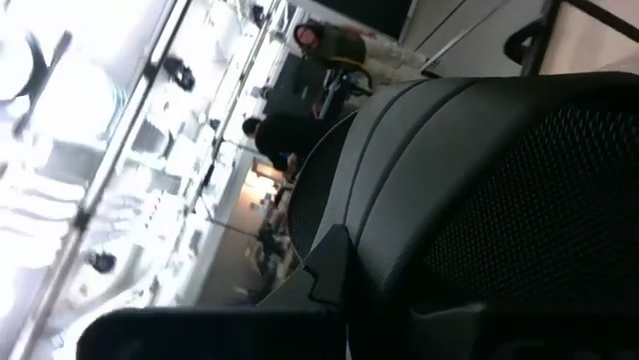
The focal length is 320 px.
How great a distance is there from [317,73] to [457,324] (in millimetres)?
3385

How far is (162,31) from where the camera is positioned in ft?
8.19

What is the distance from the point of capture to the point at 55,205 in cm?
253.5

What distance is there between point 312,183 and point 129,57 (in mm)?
3016

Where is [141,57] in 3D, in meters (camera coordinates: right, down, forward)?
(-1.457, -1.010, 2.580)

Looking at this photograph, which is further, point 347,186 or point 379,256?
point 347,186

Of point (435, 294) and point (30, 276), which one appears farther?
point (30, 276)

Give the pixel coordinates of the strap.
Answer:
[479, 180]

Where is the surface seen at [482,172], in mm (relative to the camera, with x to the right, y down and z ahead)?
(38, -3, 76)

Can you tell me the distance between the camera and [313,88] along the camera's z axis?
3238mm

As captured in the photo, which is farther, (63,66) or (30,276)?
(30,276)

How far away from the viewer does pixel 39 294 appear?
226.3cm

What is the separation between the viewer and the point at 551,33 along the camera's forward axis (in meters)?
0.50

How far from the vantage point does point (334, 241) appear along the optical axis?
0.09 m

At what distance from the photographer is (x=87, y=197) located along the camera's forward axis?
2.36 meters

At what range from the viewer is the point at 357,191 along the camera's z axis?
11.5 cm

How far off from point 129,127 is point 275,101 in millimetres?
1328

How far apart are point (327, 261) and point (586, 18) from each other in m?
0.57
